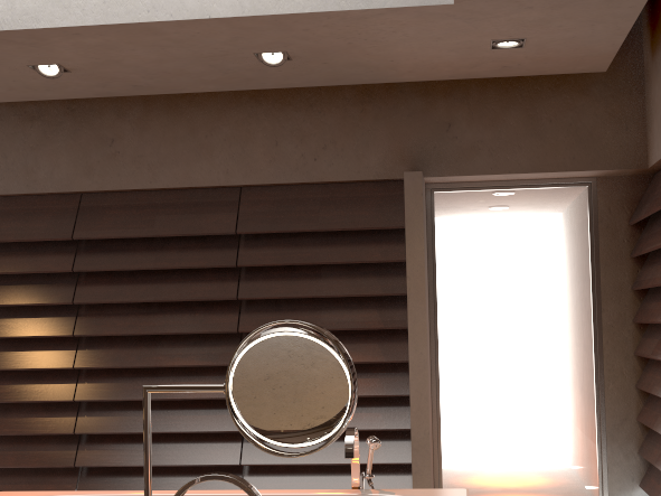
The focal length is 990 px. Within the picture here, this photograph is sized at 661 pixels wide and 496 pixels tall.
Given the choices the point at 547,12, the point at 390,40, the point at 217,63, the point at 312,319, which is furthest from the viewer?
the point at 312,319

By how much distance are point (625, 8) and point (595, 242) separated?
1.85 metres

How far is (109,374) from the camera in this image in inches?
231

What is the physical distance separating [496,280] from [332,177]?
1.15 meters

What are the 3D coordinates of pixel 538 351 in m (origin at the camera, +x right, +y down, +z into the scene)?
(1.23, 0.61, 5.82)

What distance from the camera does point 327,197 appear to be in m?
5.79

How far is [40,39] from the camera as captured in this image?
4561mm

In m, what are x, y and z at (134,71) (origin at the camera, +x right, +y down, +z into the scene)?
(-1.01, -0.91, 5.15)

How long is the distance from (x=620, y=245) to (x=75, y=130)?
10.8 feet

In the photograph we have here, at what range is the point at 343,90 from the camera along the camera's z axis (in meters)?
5.79

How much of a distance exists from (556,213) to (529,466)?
150 centimetres

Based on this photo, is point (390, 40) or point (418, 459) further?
point (418, 459)

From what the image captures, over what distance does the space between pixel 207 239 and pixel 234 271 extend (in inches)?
9.9

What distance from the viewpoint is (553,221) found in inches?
231

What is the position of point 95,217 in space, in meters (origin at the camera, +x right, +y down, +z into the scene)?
(-1.39, -0.18, 5.93)

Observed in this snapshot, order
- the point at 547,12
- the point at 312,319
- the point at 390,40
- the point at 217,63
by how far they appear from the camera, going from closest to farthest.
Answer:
the point at 547,12
the point at 390,40
the point at 217,63
the point at 312,319

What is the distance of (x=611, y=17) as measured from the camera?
438 centimetres

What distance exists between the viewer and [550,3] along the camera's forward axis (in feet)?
13.7

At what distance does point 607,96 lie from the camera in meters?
5.59

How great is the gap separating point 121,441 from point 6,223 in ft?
4.85

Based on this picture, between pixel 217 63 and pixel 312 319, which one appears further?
pixel 312 319

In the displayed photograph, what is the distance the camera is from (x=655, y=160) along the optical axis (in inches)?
209

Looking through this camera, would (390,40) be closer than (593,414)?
Yes
